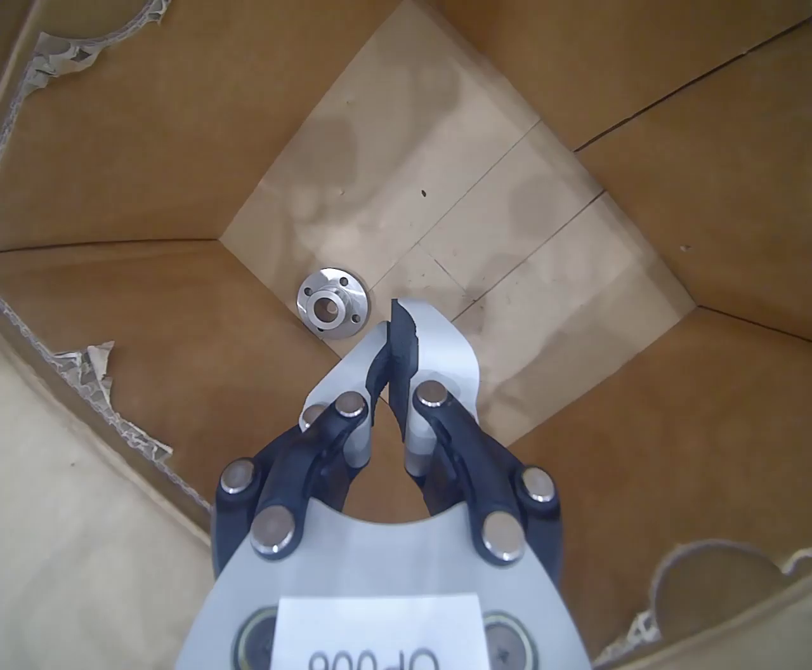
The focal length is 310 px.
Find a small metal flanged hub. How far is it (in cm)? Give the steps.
Position in the image: (331, 301)
Edges: (297, 303), (368, 303)
Size in pixels = 368 - 297 = 71 px
True size ≈ 5.6 cm
Distance from the camera = focal length · true size / size in pixels = 310 · 5.6 / 71 = 24.5 cm
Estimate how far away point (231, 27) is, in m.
0.115
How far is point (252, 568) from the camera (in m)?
0.052
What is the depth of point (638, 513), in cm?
14.6
